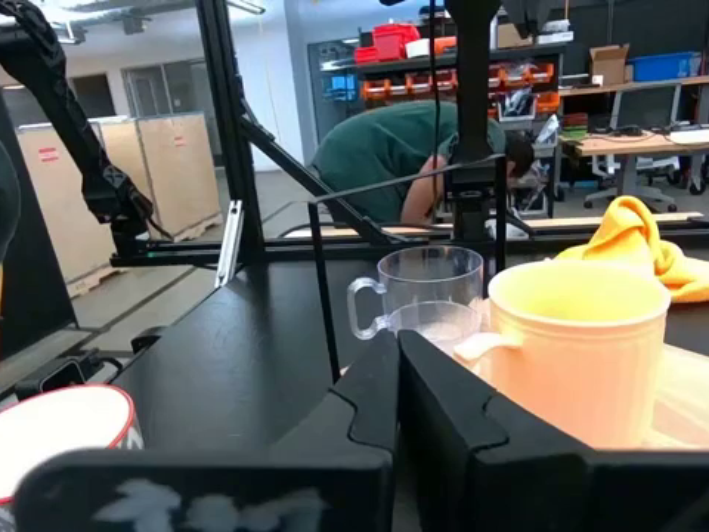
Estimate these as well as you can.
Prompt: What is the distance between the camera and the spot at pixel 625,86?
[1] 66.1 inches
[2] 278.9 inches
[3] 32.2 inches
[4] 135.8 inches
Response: [4]

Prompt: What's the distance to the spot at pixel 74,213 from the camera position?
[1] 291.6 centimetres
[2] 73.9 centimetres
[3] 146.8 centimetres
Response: [1]

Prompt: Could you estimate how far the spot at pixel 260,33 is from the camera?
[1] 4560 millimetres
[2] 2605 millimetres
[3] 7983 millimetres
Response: [1]

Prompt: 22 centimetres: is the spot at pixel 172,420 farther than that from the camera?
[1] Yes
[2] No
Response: [1]

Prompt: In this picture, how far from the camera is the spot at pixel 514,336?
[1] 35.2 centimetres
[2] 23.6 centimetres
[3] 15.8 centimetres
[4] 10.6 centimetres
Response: [2]

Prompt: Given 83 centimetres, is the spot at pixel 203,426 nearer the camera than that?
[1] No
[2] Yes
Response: [2]

